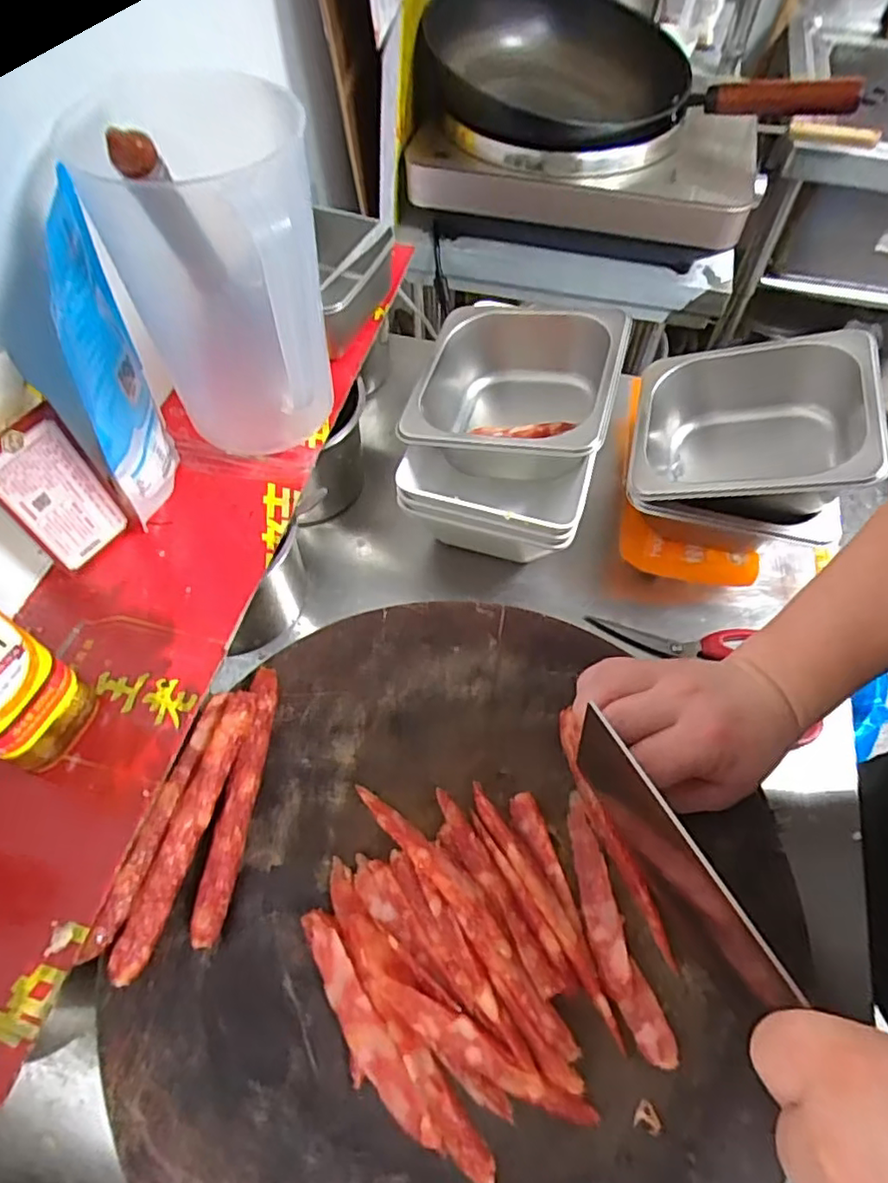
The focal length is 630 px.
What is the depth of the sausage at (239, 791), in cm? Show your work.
Edge pixels: (272, 669), (200, 950)
True size ≈ 17.0 cm
Size in the image = √((272 - 200)² + (950 - 669)²) = 290 px
Depth = focal length · true size / size in the image = 630 · 17.0 / 290 = 36.9 cm
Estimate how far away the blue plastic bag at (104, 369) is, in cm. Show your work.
Edge pixels: (49, 207), (162, 506)
True size ≈ 20.4 cm
Size in the image = √((162 - 49)² + (506 - 207)²) = 320 px
Depth = focal length · true size / size in the image = 630 · 20.4 / 320 = 40.2 cm
